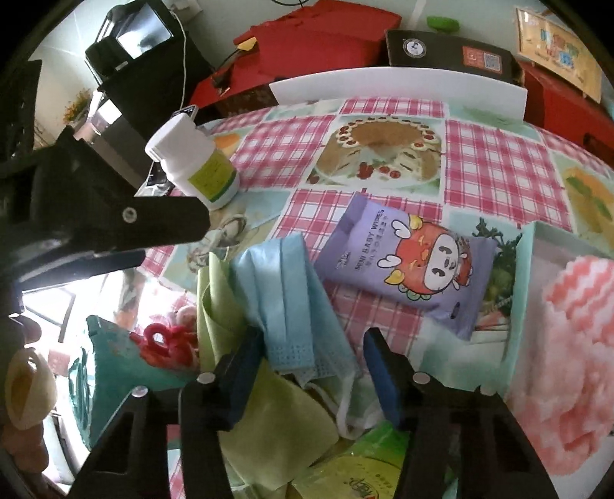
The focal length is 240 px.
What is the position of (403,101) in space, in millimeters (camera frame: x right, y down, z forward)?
(109, -201, 210)

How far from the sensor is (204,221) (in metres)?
0.088

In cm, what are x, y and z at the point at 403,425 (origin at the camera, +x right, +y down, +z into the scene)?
(3.0, 5.1, 6.2)

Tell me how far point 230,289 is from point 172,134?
144 millimetres

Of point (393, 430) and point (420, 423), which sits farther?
point (393, 430)

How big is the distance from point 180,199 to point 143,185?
0.413m

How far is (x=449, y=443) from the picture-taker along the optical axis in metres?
0.043

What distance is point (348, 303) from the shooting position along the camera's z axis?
0.138 meters

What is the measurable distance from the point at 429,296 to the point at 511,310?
57 mm

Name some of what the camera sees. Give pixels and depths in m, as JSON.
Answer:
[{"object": "blue face mask", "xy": [292, 303], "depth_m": 0.115}]

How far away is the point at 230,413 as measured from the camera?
6.7cm

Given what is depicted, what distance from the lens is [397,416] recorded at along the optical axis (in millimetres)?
64

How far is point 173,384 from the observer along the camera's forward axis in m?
0.116

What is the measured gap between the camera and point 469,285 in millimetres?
108

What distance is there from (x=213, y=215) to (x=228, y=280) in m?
0.132

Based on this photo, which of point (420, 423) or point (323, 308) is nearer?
point (420, 423)

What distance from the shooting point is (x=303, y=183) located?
0.652ft

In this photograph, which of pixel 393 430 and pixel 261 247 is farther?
pixel 261 247
